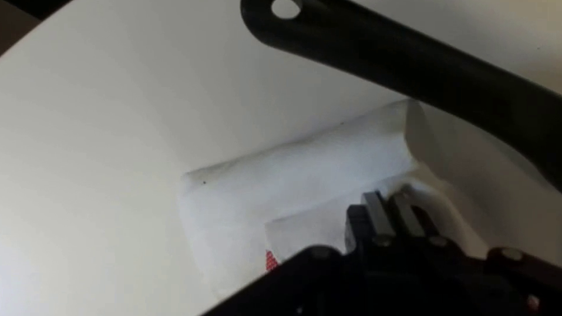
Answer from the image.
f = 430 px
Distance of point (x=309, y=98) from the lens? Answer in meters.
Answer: It's roughly 0.262 meters from the lens.
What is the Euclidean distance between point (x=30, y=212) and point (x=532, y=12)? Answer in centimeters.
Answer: roughly 32.8 centimeters
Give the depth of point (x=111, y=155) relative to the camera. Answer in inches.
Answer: Its depth is about 10.9 inches.
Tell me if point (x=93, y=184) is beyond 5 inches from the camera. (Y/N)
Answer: Y
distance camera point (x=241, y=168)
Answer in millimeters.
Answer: The depth is 262 millimeters.
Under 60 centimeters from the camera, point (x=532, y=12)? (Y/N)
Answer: Y
